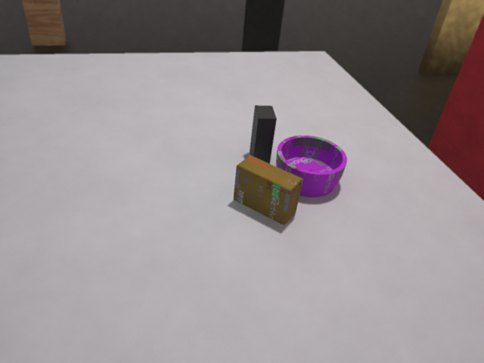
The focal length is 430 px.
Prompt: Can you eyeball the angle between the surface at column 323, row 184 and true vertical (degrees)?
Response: 6

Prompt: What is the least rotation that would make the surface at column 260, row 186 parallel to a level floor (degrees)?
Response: 90

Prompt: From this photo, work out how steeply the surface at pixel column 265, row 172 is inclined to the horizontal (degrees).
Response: 1

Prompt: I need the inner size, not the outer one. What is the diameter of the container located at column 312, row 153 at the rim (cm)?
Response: 6.4

